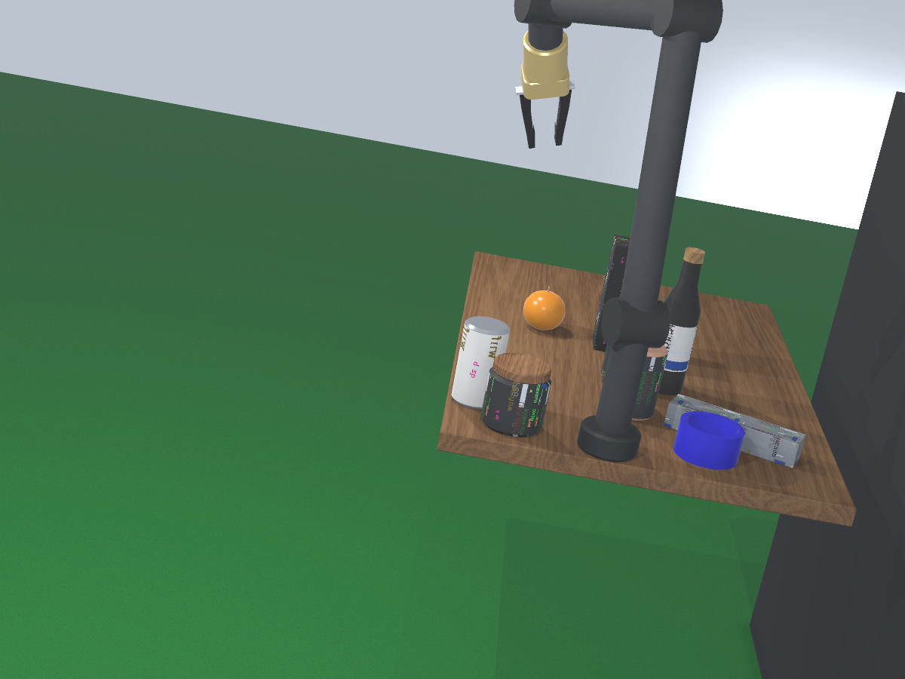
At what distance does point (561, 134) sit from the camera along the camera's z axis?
233.4 cm

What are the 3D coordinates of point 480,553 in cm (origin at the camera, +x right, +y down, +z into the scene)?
(6.0, 46.6, 323.0)

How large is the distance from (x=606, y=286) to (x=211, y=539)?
3.672ft

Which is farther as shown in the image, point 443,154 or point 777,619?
point 443,154

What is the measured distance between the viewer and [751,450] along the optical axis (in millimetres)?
2157

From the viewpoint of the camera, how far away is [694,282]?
2.282m

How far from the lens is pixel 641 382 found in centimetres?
218.0

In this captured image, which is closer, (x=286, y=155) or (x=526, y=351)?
(x=526, y=351)

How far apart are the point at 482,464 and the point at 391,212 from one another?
2181mm

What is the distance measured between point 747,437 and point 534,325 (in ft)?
1.577

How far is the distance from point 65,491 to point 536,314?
1.246 metres

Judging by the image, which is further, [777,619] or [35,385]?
[35,385]

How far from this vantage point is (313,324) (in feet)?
14.391

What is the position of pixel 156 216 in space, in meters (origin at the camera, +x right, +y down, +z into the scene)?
(-1.023, -0.426, 5.117)

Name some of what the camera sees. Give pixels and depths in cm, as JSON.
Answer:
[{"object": "can", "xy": [477, 358], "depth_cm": 211.3}, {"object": "jar", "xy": [516, 394], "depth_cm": 204.5}]

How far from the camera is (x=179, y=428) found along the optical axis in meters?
3.563

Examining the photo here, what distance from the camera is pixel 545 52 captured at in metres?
2.160

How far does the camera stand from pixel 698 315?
90.47 inches
